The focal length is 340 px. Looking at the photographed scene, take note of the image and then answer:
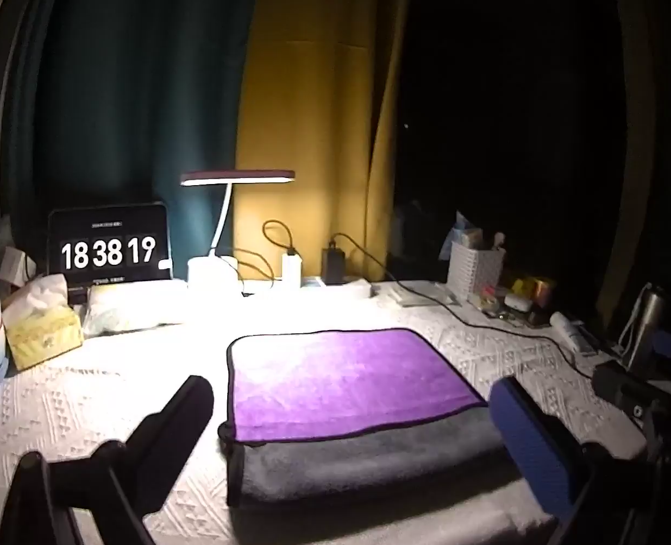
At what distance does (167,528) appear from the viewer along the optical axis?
17.6 cm

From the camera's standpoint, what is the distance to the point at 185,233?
600 mm

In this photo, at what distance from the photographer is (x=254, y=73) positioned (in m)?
0.523

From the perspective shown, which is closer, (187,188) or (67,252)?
(67,252)

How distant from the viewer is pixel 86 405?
0.275m

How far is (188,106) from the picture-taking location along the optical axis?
509 mm

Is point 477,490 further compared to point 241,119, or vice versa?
point 241,119

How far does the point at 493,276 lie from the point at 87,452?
77.6 centimetres

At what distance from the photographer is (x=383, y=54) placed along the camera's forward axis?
1.752 ft

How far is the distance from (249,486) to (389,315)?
1.435ft

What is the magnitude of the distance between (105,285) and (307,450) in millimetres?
448

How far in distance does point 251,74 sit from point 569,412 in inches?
29.24

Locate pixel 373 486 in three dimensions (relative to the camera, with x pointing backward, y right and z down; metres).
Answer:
(-0.229, 0.030, 0.174)

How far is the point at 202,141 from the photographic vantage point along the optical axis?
0.554m

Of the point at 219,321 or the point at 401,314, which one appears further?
the point at 401,314

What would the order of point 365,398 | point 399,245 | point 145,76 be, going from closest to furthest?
point 365,398 → point 145,76 → point 399,245

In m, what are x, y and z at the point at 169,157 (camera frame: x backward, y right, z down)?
(-0.545, -0.313, -0.219)

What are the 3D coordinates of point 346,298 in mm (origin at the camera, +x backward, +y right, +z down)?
(-658, 21, 51)

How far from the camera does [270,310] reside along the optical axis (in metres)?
0.577

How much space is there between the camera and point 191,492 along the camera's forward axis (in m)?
0.216

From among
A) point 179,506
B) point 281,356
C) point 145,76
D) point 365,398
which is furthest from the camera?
point 145,76

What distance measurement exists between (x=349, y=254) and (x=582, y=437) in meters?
0.554

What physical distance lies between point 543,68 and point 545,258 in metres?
0.608
